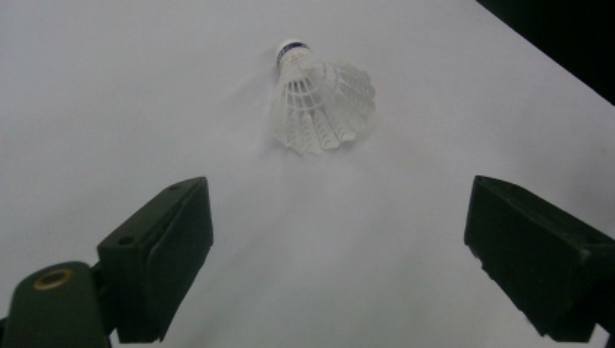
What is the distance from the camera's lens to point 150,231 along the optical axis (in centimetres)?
6.6

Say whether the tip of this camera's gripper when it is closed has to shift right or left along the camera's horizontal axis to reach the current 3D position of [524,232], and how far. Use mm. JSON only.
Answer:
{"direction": "right", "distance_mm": 40}

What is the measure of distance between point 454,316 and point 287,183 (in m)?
0.122

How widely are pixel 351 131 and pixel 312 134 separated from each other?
2.6 centimetres

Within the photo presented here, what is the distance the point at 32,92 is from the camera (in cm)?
16.9

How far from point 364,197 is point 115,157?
0.143 meters

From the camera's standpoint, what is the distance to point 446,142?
0.792 feet

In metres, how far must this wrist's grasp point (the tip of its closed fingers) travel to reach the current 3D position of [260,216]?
0.071

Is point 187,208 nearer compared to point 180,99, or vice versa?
point 187,208

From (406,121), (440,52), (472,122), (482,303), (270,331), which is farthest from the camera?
(440,52)

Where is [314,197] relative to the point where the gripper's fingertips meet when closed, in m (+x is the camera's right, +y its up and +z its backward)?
(-0.006, -0.007, -0.074)

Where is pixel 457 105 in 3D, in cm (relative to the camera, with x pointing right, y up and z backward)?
(12.7, 5.9, -26.7)

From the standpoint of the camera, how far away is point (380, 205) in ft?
0.652

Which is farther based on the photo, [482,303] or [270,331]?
[482,303]

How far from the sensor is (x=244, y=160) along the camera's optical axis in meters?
0.186

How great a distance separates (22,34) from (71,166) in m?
0.094

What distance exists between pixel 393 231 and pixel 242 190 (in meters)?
0.094

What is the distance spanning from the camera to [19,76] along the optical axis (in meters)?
0.171

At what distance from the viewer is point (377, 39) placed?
0.278 metres

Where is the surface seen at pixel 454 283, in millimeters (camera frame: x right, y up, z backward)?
(88, -65, -187)

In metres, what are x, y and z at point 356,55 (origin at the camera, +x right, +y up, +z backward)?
(0.040, 0.098, -0.259)

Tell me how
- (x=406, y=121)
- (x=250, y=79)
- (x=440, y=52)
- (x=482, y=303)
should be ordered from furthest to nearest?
(x=440, y=52) > (x=406, y=121) > (x=250, y=79) > (x=482, y=303)

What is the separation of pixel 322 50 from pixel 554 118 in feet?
0.756

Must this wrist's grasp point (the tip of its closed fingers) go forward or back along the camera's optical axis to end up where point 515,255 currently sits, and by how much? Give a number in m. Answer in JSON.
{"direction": "back", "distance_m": 0.039}

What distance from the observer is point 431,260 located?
19.0 centimetres

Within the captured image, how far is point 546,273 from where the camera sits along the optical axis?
0.067m

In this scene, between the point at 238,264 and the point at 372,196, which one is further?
the point at 372,196
